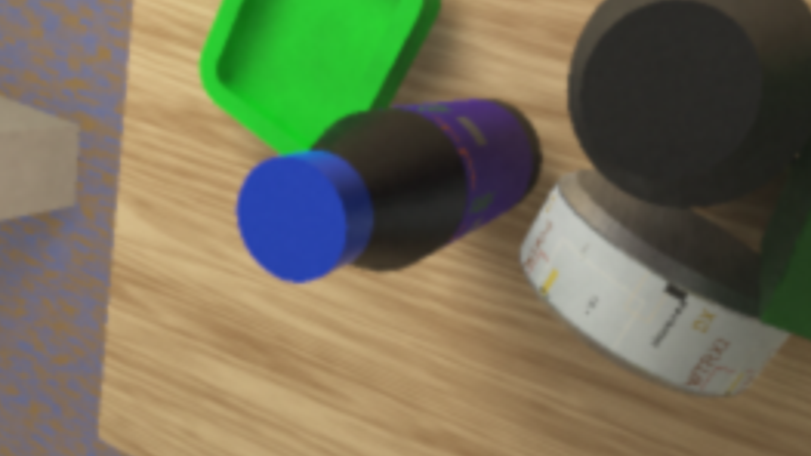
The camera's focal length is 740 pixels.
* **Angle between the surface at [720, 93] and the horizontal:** 0 deg
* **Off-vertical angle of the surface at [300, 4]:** 90 deg
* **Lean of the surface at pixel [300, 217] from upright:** 90 deg
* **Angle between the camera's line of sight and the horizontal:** 62 deg
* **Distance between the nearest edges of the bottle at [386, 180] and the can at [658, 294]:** 0.5 inches
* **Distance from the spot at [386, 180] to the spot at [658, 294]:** 3.1 inches
